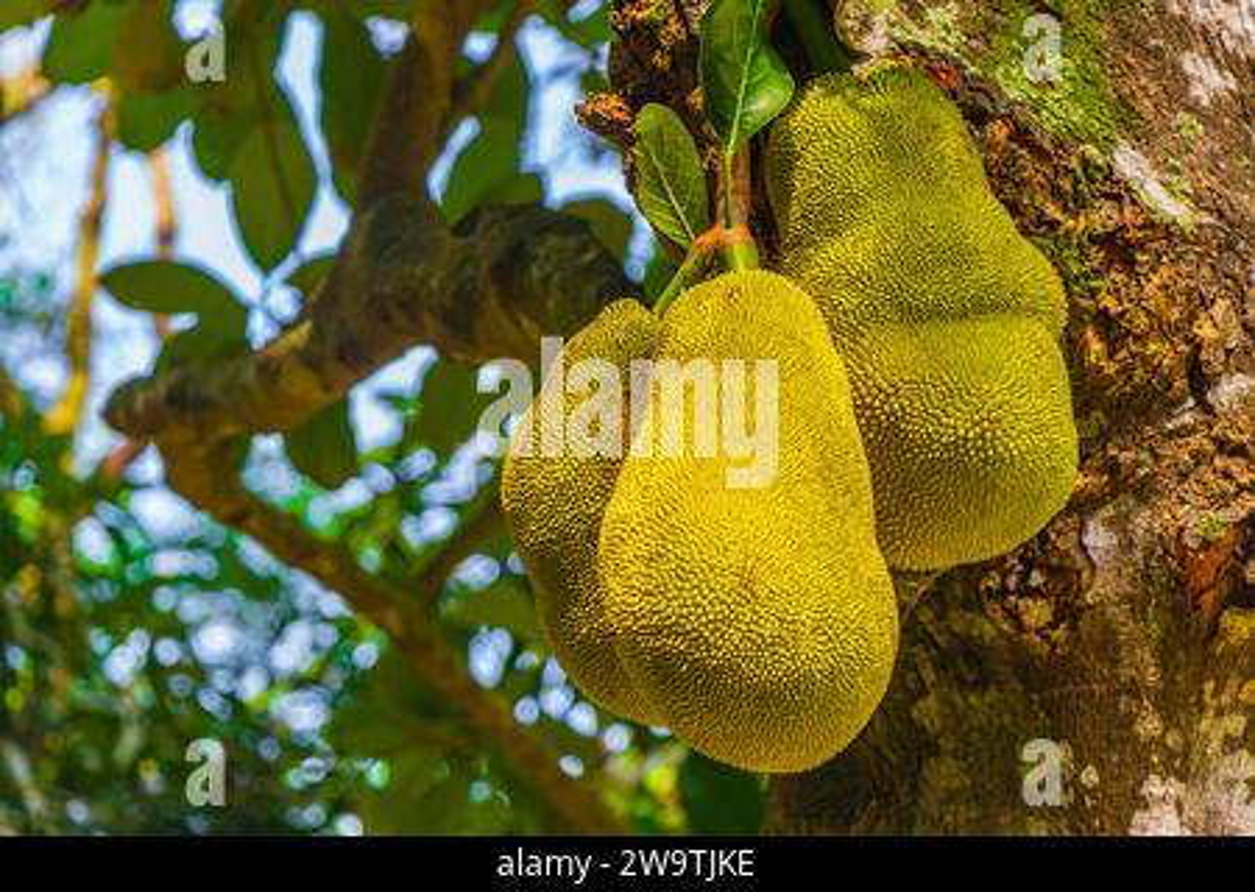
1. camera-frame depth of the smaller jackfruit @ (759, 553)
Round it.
It's about 6 feet away.
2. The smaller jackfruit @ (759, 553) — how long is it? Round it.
1 foot.
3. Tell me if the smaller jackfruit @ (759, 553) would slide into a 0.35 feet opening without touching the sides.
nope
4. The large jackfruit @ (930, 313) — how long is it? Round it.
About 1 foot.
